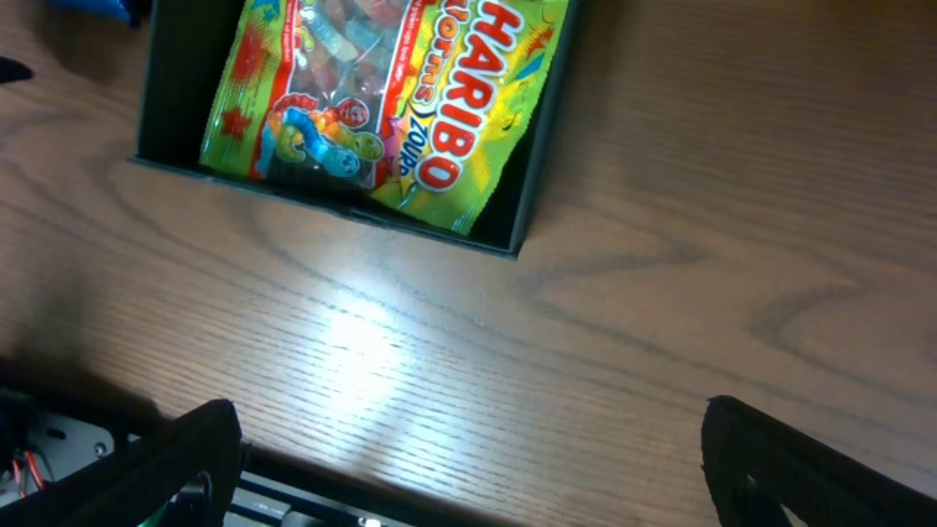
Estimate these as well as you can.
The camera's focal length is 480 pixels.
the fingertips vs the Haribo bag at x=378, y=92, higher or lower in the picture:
Lower
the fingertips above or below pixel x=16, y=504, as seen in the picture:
Above
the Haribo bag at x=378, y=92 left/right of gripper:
Left
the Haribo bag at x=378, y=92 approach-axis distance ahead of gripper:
21.0 centimeters
